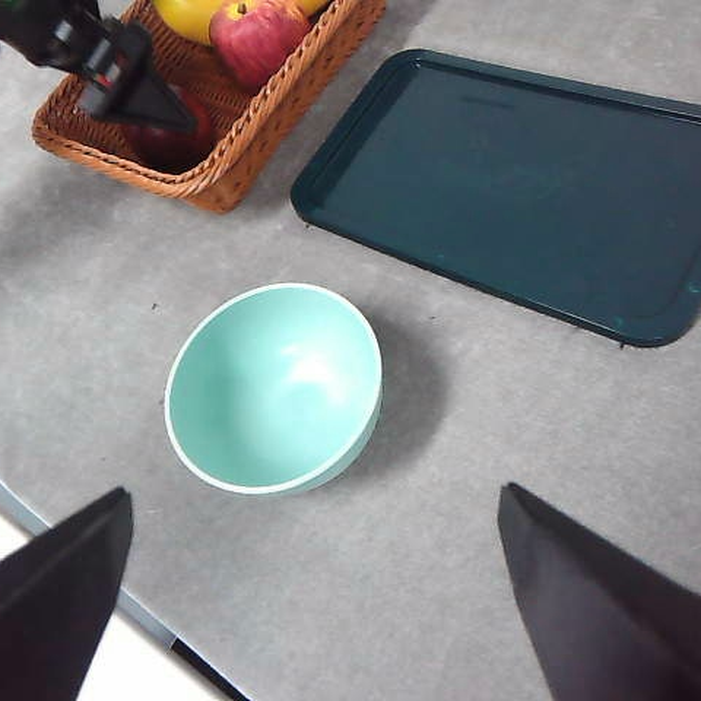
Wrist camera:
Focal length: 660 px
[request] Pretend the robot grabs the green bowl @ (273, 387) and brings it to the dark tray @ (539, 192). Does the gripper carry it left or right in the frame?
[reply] right
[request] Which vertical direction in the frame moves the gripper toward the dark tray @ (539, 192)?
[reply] up
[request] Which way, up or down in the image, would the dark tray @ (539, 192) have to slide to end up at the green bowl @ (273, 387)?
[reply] down
